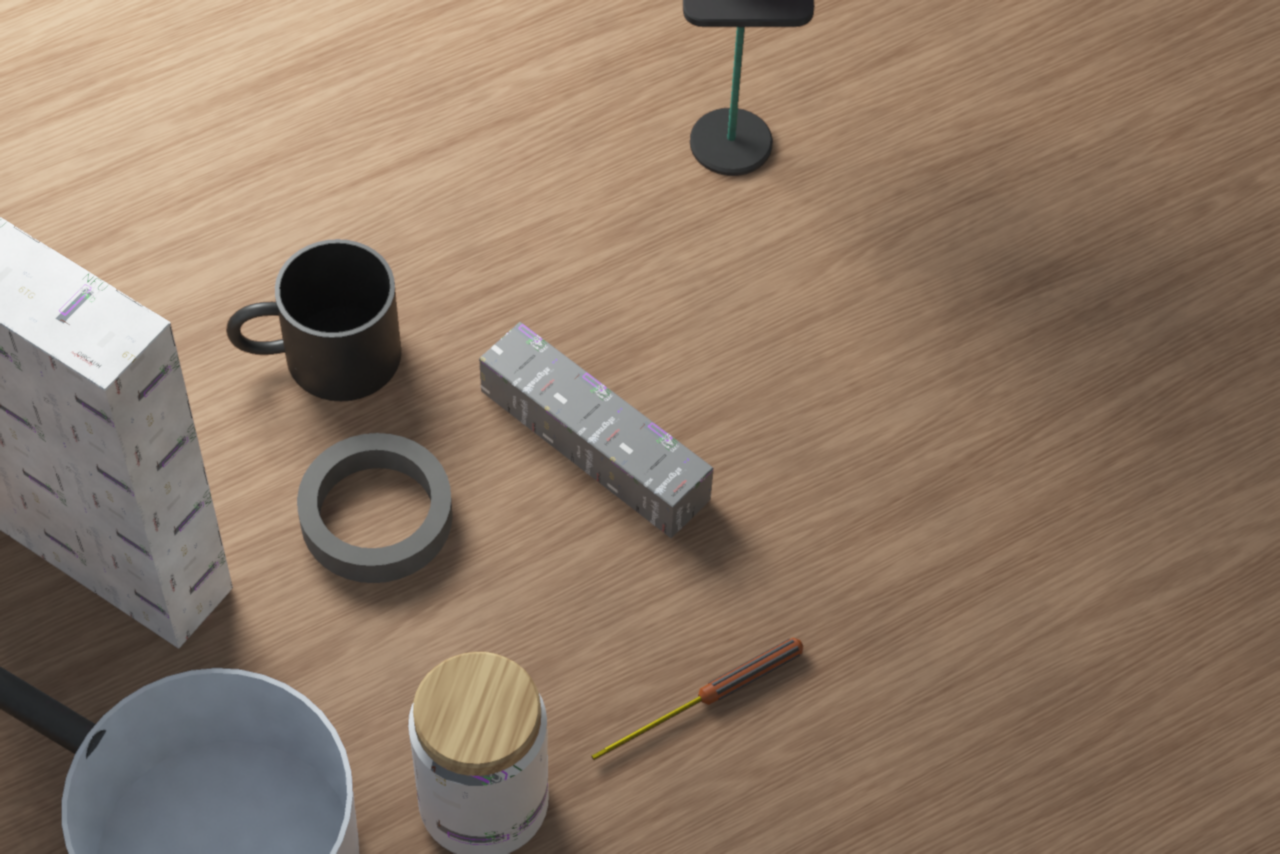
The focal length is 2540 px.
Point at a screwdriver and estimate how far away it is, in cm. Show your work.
Position in the image: (725, 685)
Endpoints: (592, 758), (801, 643)
Size in pixels = √((801 - 592)² + (758 - 643)²) = 239 px
Physical size ≈ 15.7 cm
Depth = focal length · physical size / size in pixels = 2540 · 15.7 / 239 = 166.9 cm
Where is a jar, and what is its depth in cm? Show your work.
Position in the image: (480, 754)
Endpoints: (412, 754), (547, 751)
Size in pixels = √((547 - 412)² + (754 - 751)²) = 135 px
Physical size ≈ 7.9 cm
Depth = focal length · physical size / size in pixels = 2540 · 7.9 / 135 = 148.6 cm
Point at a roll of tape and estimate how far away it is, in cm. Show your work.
Position in the image: (366, 458)
Endpoints: (298, 514), (451, 502)
Size in pixels = √((451 - 298)² + (514 - 502)²) = 153 px
Physical size ≈ 10.1 cm
Depth = focal length · physical size / size in pixels = 2540 · 10.1 / 153 = 167.7 cm
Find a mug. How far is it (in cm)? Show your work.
Position in the image: (331, 304)
Endpoints: (292, 377), (372, 249)
Size in pixels = √((372 - 292)² + (377 - 249)²) = 151 px
Physical size ≈ 10.4 cm
Depth = focal length · physical size / size in pixels = 2540 · 10.4 / 151 = 174.9 cm
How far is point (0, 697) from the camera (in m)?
1.516
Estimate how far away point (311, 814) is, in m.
1.586
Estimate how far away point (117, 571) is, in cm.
160.9
